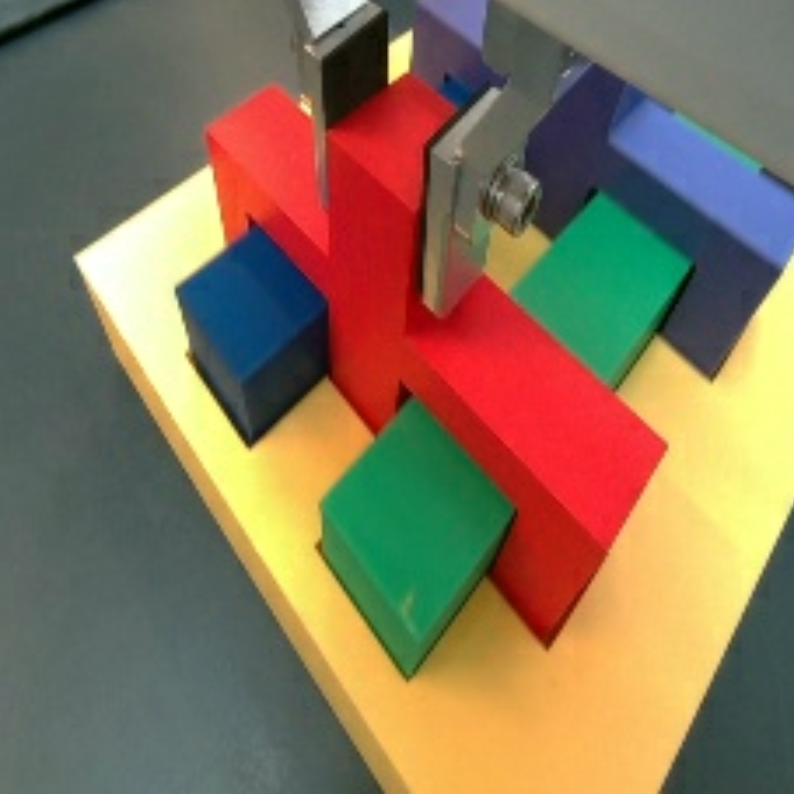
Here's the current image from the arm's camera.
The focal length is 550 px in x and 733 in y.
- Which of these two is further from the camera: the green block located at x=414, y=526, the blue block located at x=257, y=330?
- The farther one is the blue block.
